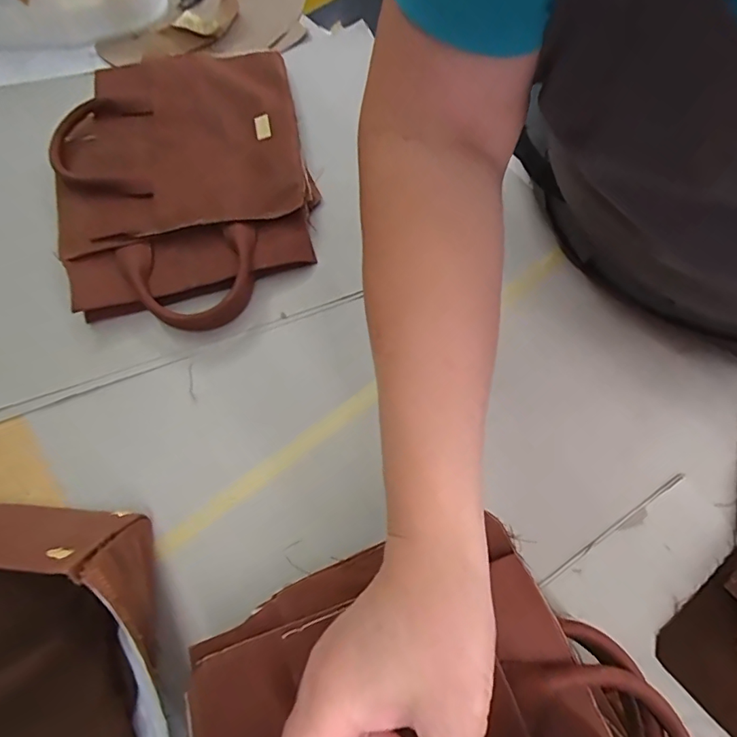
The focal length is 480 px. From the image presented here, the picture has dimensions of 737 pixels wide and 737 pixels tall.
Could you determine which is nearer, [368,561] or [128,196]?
[368,561]

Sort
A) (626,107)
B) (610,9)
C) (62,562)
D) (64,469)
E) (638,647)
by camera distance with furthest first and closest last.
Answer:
1. (64,469)
2. (638,647)
3. (62,562)
4. (626,107)
5. (610,9)

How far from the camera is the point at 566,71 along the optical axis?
21.9 centimetres

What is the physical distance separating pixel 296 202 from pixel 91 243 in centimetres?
20.6

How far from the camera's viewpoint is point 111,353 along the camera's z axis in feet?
1.53

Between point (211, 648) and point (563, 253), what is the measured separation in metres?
0.45

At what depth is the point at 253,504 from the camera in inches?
16.22

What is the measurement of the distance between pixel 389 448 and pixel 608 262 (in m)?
0.30

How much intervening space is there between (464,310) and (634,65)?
0.12 meters

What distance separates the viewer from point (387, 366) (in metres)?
0.24

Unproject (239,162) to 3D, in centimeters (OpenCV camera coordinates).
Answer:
(-13.3, -21.2, 49.5)

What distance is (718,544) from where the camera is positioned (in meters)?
0.38

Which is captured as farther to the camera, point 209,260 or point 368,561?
point 209,260

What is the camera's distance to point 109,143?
0.51 meters

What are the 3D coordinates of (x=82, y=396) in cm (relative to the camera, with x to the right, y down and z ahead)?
(-27.1, 2.6, 45.6)

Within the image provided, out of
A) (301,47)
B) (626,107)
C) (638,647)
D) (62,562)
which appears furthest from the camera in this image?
(301,47)

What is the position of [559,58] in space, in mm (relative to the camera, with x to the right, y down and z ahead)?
(86, -139, 216)

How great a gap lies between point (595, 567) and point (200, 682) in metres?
0.30

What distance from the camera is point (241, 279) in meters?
0.45

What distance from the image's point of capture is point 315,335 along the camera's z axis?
483mm

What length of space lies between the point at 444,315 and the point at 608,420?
0.27 m

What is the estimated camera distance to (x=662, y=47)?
0.18 m

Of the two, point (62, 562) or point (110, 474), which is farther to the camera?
point (110, 474)
